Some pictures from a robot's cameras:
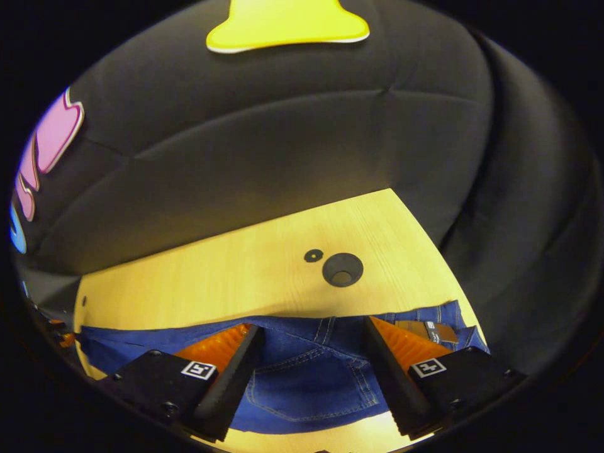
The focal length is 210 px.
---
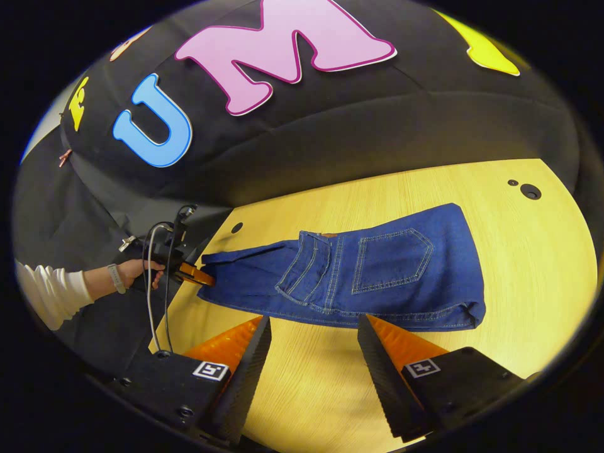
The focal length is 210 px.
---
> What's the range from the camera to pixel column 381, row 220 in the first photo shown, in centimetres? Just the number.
26.9
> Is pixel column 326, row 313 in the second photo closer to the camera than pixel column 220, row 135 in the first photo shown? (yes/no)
no
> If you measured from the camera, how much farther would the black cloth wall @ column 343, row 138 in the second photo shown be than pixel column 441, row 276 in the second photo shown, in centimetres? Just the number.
18.7
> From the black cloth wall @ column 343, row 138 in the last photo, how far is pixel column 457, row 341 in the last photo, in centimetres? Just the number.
46.2
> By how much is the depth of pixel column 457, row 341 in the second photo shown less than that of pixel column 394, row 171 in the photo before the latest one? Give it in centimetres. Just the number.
11.0
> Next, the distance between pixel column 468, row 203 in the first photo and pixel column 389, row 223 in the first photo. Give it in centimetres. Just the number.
27.4
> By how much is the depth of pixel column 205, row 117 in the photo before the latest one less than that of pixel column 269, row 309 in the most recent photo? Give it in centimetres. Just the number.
19.5
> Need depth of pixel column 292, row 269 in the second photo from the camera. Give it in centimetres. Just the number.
31.7
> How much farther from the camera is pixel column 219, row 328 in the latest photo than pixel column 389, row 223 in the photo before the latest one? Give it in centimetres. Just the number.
12.6
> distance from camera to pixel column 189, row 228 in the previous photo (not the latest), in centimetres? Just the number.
29.2
